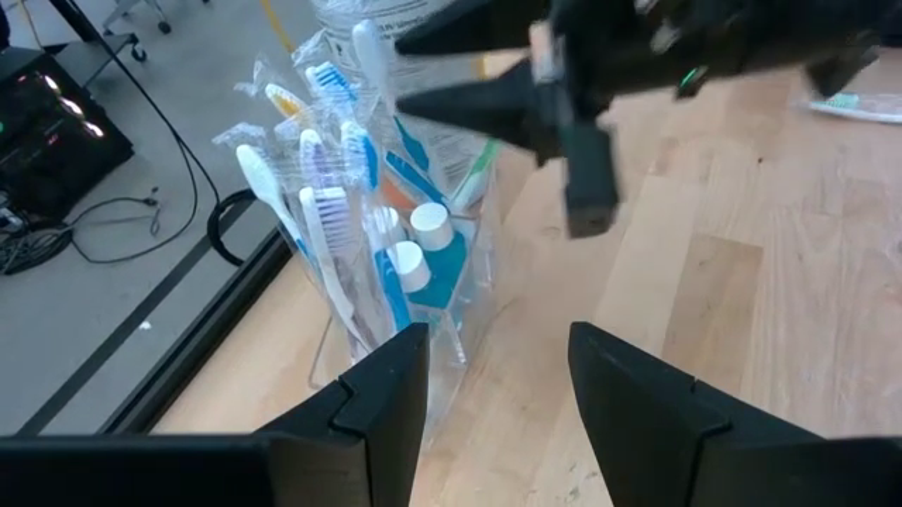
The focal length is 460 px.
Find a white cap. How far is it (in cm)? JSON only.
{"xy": [430, 220], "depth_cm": 26.6}
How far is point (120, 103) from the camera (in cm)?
242.6
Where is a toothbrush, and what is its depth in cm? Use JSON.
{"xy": [374, 54], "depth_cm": 25.6}
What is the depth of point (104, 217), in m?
1.88
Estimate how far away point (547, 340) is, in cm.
31.3
